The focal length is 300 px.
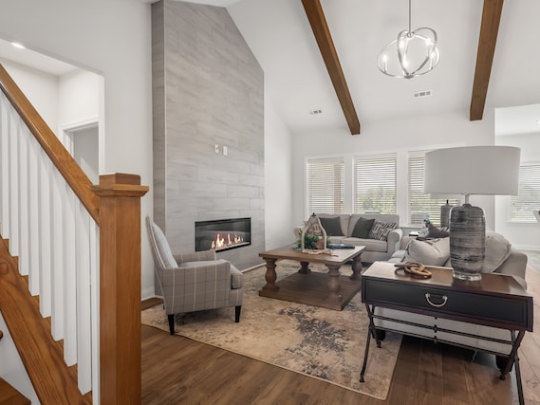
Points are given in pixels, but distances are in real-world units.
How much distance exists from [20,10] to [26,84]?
2.02 metres

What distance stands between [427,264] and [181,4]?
4.05m

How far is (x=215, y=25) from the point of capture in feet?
14.4

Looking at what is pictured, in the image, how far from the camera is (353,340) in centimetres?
244

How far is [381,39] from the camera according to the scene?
14.7 ft

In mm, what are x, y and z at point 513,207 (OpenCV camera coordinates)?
(5838, 112, 6924)

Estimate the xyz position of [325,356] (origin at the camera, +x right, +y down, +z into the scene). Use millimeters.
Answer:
(410, 1136, 2203)

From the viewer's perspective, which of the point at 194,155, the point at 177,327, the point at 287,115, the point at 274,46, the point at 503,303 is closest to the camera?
the point at 503,303

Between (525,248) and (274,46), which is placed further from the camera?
(525,248)

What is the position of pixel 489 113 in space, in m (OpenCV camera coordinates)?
(3.86, -1.57, 5.11)

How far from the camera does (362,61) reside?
15.9 feet

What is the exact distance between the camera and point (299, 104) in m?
6.03

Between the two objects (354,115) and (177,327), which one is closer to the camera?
(177,327)

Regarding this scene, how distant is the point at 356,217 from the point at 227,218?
266 cm

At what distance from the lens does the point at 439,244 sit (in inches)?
99.0

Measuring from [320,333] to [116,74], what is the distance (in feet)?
11.0

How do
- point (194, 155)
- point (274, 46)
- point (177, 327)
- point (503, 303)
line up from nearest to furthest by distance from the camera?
point (503, 303) → point (177, 327) → point (194, 155) → point (274, 46)

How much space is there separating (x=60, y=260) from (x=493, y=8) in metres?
4.96

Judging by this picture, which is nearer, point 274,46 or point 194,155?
point 194,155

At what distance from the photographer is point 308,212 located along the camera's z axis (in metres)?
6.81

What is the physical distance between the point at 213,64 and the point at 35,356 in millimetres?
4008

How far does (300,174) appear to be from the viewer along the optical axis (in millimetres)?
6897

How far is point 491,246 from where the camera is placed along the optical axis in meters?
2.20
